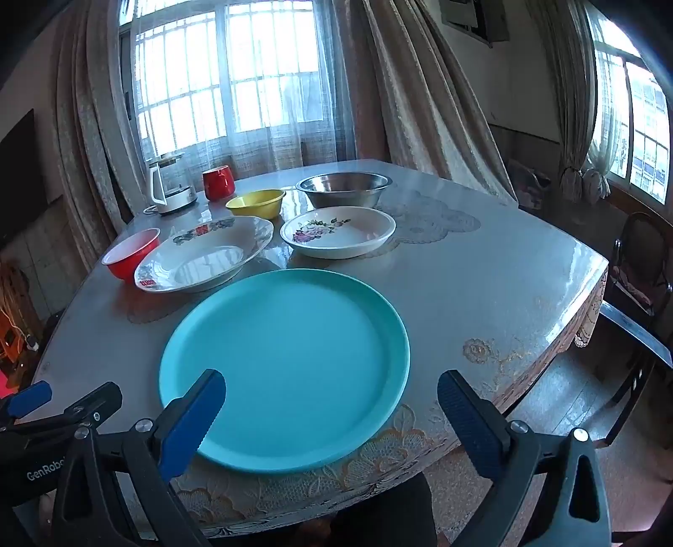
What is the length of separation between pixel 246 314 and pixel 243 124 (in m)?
1.22

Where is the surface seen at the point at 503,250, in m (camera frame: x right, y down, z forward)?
(0.255, -0.065, 0.316)

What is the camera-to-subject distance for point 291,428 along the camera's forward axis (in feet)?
0.49

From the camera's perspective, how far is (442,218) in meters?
0.41

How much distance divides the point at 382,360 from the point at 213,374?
12.6 cm

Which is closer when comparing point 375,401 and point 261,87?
point 375,401

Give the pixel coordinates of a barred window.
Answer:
[236, 84]

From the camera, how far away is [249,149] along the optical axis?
1.01m

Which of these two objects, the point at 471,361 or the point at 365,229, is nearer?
the point at 471,361

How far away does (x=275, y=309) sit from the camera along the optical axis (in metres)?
0.24

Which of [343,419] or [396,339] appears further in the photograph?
[396,339]

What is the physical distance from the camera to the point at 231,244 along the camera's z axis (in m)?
0.36

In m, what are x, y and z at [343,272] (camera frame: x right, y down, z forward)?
(0.015, -0.026, 0.293)

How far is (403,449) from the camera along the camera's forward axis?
132 mm

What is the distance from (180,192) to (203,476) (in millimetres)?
725

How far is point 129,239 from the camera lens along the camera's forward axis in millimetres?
360

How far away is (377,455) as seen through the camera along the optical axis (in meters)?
0.13

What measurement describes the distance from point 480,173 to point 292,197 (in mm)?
1218
